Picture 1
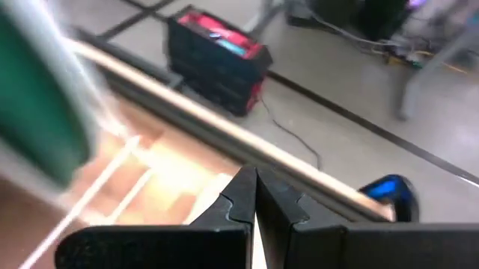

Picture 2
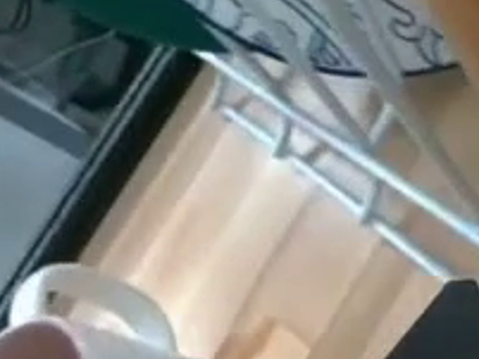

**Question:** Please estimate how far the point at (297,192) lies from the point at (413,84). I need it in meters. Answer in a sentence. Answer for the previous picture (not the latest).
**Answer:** The actual distance between the point at (297,192) and the point at (413,84) is close to 2.06 m.

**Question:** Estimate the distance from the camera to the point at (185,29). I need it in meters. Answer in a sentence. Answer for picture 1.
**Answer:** The z-distance from the camera to the point at (185,29) is 1.11 m.

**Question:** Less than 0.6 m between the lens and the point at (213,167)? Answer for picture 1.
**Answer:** yes

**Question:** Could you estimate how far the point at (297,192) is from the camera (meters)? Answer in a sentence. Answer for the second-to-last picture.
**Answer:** In camera coordinates, the point at (297,192) has a depth of 0.08 m.

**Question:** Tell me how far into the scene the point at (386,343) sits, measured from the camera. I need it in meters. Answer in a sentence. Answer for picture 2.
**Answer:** The distance between the lens and the point at (386,343) is 0.26 m.

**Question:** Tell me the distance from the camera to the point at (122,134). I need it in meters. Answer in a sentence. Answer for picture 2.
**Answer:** Relative to the camera, the point at (122,134) sits at a depth of 0.44 m.

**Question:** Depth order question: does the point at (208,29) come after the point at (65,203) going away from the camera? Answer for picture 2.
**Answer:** no

